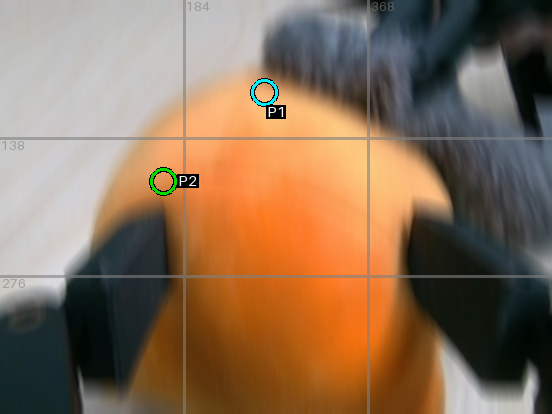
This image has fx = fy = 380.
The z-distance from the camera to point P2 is 9.1 centimetres.
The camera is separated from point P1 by 11.2 centimetres.
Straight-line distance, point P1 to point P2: 4.3 centimetres.
